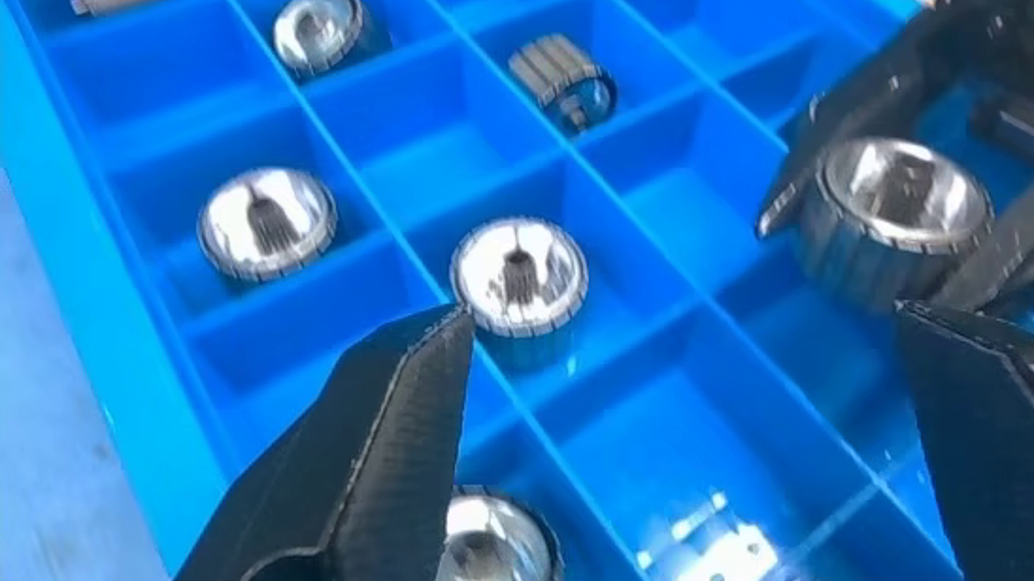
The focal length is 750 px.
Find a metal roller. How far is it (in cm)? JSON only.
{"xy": [891, 212], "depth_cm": 15.0}
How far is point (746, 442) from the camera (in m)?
0.187
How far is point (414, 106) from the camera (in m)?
0.229
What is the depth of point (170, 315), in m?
0.162
